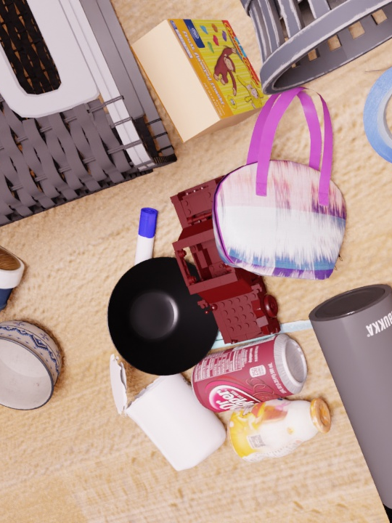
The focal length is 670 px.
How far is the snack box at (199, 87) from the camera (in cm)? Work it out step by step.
Edge pixels: (169, 18), (227, 127)
Actual size ≈ 10.8 cm
Size in pixels = √((227 - 169)² + (127 - 18)²) = 123 px
Depth = focal length · actual size / size in pixels = 670 · 10.8 / 123 = 58.8 cm
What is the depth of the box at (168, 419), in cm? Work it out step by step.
Edge pixels: (111, 355), (210, 455)
Actual size ≈ 15.8 cm
Size in pixels = √((210 - 111)² + (455 - 355)²) = 141 px
Depth = focal length · actual size / size in pixels = 670 · 15.8 / 141 = 75.1 cm
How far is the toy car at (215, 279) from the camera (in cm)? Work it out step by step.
Edge pixels: (189, 187), (254, 338)
Actual size ≈ 16.6 cm
Size in pixels = √((254 - 189)² + (338 - 187)²) = 164 px
Depth = focal length · actual size / size in pixels = 670 · 16.6 / 164 = 67.8 cm
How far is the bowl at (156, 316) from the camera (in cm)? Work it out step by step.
Edge pixels: (125, 272), (190, 368)
Actual size ≈ 12.5 cm
Size in pixels = √((190 - 125)² + (368 - 272)²) = 116 px
Depth = focal length · actual size / size in pixels = 670 · 12.5 / 116 = 72.2 cm
